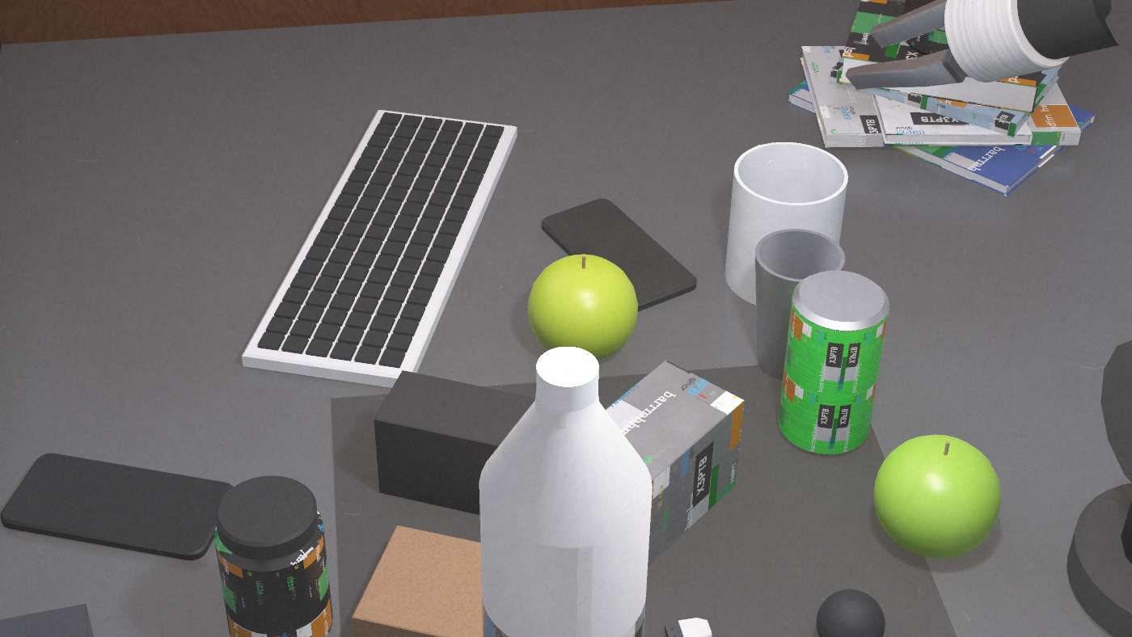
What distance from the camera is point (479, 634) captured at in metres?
1.074

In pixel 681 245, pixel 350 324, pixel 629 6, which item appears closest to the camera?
pixel 350 324

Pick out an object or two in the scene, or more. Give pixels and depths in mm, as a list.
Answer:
- mug [782, 183]: 1398 mm
- bottle [564, 515]: 841 mm

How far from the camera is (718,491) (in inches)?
46.93

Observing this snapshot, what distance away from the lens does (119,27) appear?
5.547 ft

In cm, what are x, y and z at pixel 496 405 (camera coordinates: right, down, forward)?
(-4.7, 5.9, 117.1)

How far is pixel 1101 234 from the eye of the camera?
1.456 m

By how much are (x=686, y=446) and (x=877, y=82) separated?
39.4 cm

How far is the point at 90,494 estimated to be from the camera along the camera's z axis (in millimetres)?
1188

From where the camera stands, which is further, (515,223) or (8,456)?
(515,223)

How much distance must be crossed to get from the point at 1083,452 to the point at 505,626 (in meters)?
0.537

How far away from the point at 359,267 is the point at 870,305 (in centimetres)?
42.5

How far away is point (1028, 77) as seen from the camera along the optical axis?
1512 mm

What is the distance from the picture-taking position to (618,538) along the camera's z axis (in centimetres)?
85.3

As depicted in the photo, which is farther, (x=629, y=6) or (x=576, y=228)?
(x=629, y=6)

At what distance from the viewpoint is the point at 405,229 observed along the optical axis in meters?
1.421

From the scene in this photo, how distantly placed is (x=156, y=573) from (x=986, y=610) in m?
0.544

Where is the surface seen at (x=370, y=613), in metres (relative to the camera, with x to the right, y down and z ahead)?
(-0.123, 0.185, 1.086)
